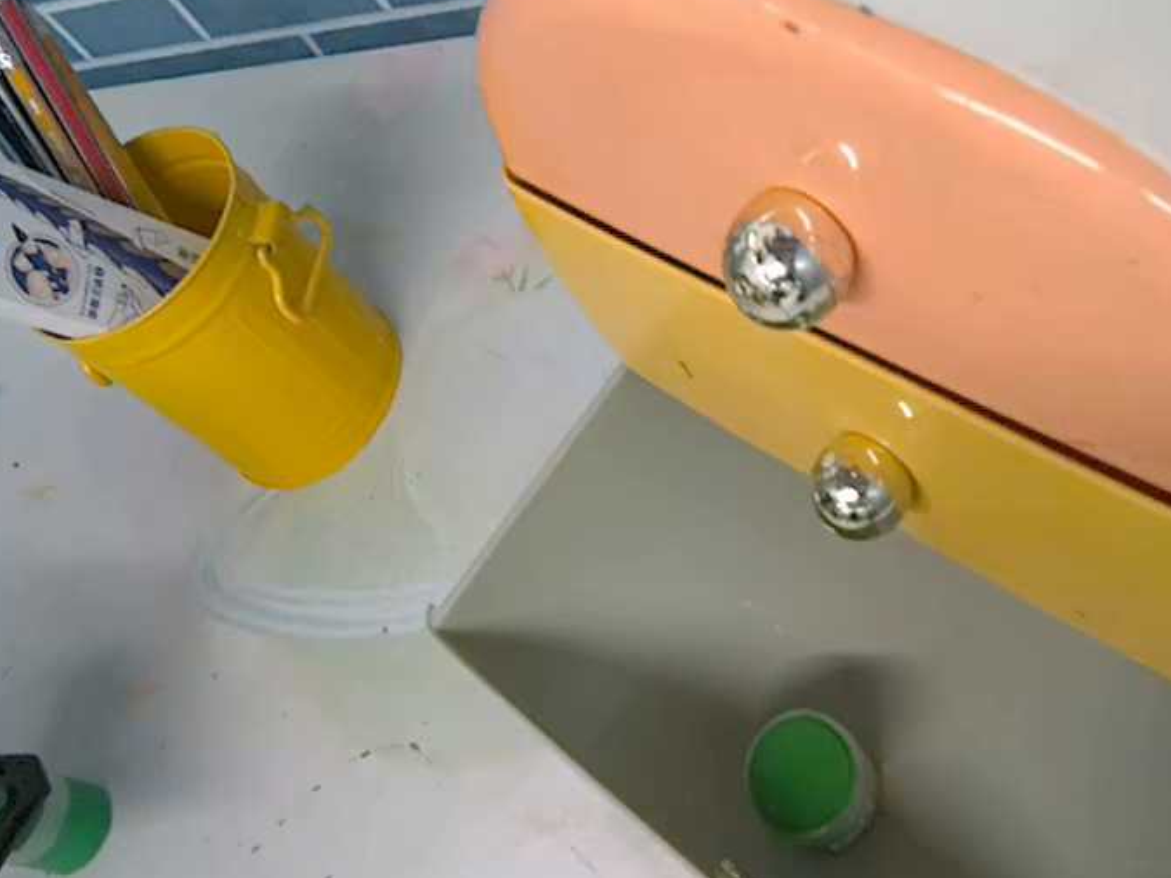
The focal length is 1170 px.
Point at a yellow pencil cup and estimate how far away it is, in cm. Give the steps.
Pixel: (259, 354)
Endpoints: (167, 417), (299, 210)
Apparent span = sqrt((299 - 167)^2 + (417 - 210)^2) = 246 px
Real span: about 9.0 cm
Depth = focal length * real span / apparent span = 1170 * 9.0 / 246 = 42.8 cm
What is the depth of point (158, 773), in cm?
47.2
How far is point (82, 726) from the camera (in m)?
0.50
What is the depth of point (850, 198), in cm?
19.4
